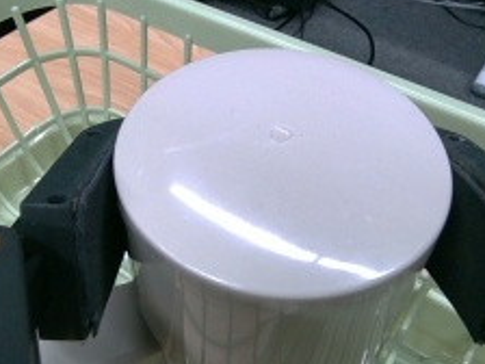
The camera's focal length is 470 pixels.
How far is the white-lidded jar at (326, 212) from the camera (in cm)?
7.3
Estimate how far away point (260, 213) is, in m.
0.071
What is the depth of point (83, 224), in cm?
7.2
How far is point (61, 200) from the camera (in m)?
0.072
